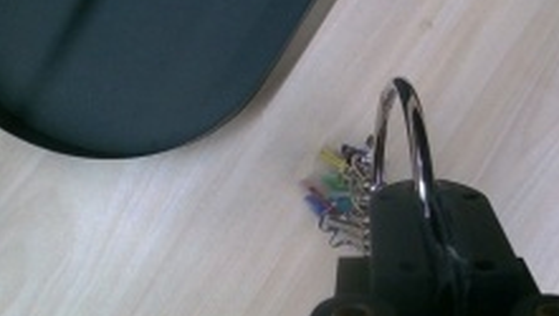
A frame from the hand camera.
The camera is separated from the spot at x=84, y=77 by 27 centimetres.
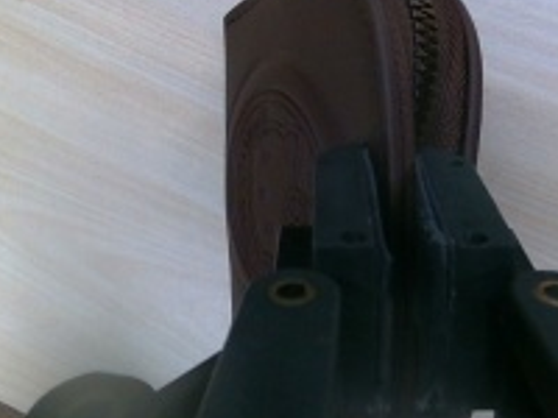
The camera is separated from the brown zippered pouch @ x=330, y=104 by 11 centimetres.
